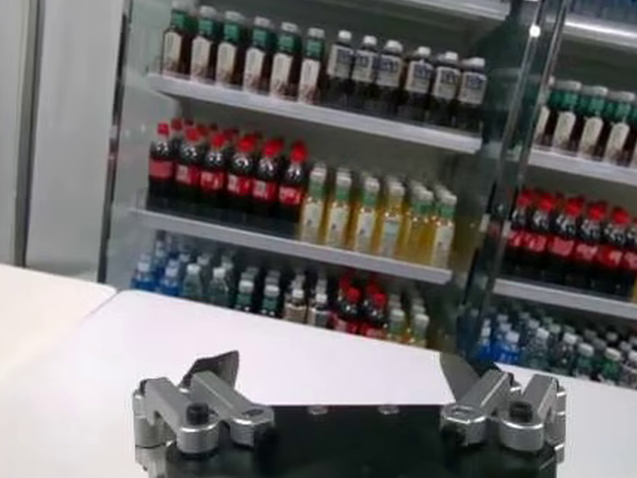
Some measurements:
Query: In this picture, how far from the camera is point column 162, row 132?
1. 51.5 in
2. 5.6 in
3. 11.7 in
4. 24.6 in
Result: 1
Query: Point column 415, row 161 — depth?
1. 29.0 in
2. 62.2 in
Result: 2
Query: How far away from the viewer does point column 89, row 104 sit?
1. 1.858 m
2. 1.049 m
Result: 1
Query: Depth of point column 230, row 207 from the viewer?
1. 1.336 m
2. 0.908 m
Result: 1
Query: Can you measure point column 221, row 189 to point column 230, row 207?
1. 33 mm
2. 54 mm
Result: 2
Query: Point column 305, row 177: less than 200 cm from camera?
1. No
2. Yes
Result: 2
